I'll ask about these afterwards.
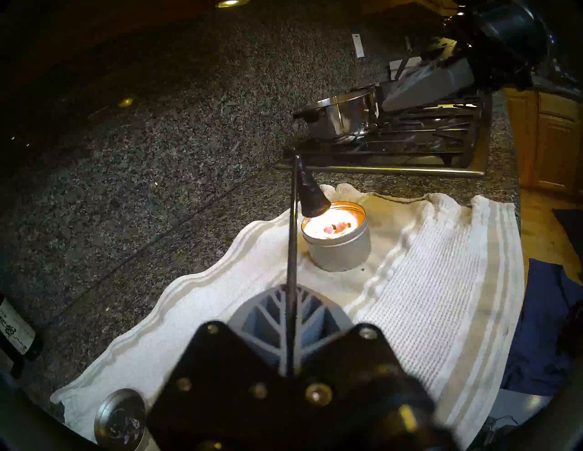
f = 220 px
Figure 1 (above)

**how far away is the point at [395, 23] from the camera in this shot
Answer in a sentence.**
In this image, the depth of the point at [395, 23] is roughly 1157 mm.

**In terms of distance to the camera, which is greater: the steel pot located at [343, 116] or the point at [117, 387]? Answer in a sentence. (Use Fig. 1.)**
Between the steel pot located at [343, 116] and the point at [117, 387], the greater distance from the camera belongs to the steel pot located at [343, 116].

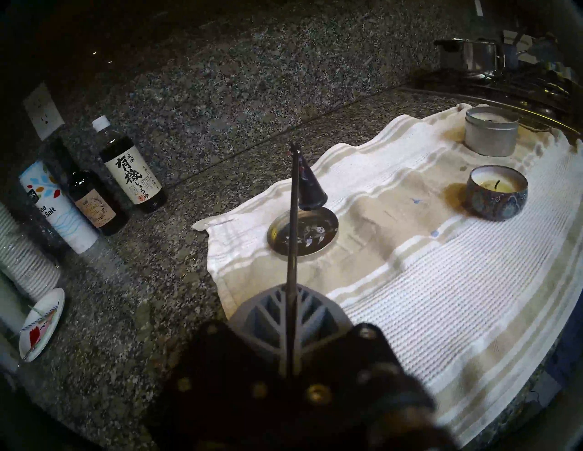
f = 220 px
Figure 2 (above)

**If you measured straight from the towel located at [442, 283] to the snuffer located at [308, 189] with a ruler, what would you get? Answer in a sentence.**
The towel located at [442, 283] and the snuffer located at [308, 189] are 136 mm apart.

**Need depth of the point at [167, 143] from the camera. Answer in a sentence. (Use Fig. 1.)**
The camera's distance to the point at [167, 143] comes out to 487 mm.

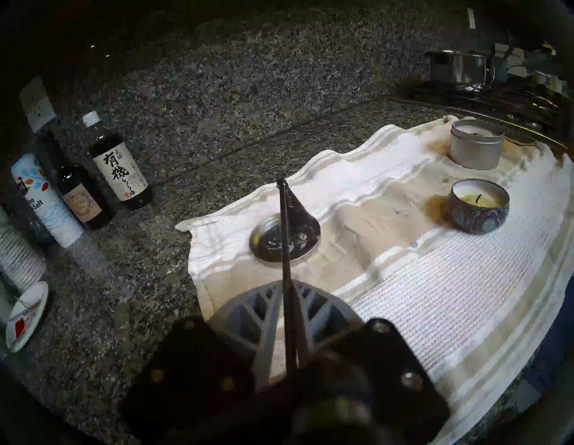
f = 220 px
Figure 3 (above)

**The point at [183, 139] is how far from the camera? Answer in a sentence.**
The point at [183, 139] lies at roughly 481 mm from the camera.

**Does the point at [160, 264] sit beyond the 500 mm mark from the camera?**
no

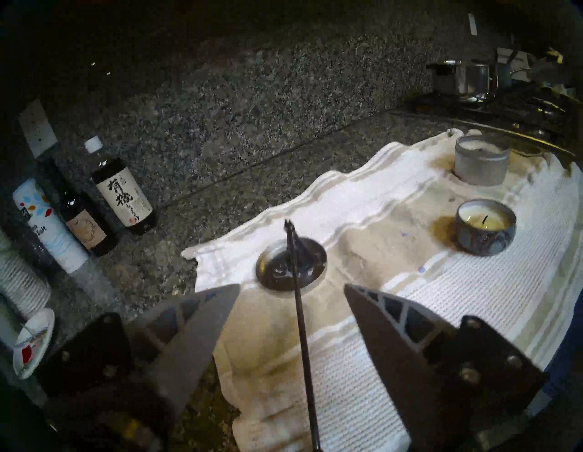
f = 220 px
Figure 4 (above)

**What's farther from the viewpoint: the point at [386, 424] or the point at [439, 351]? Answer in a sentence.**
Of the point at [386, 424] and the point at [439, 351], the more remote from the camera is the point at [386, 424].

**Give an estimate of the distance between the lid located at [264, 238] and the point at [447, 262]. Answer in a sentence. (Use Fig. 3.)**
Taking depth into account, the lid located at [264, 238] and the point at [447, 262] are 187 mm apart.

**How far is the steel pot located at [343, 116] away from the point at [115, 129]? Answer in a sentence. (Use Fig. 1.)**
The actual distance between the steel pot located at [343, 116] and the point at [115, 129] is close to 516 mm.

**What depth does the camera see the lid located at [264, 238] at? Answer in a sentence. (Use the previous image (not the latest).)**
The z-distance from the camera to the lid located at [264, 238] is 255 mm.

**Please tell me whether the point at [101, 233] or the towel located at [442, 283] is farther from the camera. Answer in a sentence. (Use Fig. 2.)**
For the point at [101, 233] versus the towel located at [442, 283], the deeper object is the point at [101, 233].

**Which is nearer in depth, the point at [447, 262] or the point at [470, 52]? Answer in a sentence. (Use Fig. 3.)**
Between the point at [447, 262] and the point at [470, 52], the one that comes first in depth is the point at [447, 262].

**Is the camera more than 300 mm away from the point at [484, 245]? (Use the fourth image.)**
no

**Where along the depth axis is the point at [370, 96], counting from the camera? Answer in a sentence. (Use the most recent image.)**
From the lens, the point at [370, 96] is about 646 mm away.

